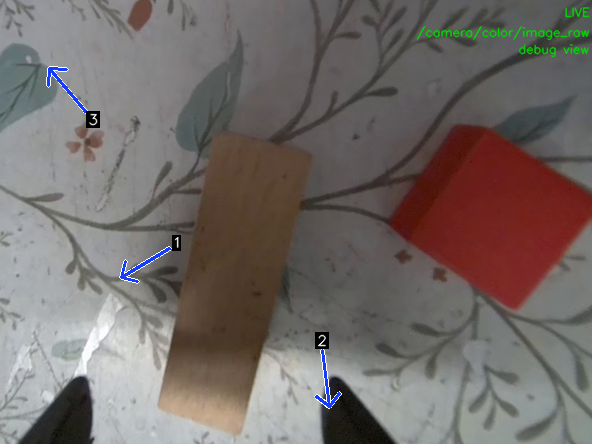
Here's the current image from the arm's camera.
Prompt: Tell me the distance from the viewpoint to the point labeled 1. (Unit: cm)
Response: 11.2

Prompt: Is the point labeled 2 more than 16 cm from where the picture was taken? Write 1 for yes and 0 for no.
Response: 0

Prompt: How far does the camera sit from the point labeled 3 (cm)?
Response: 9.4

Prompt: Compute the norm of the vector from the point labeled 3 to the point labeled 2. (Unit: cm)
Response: 11.3

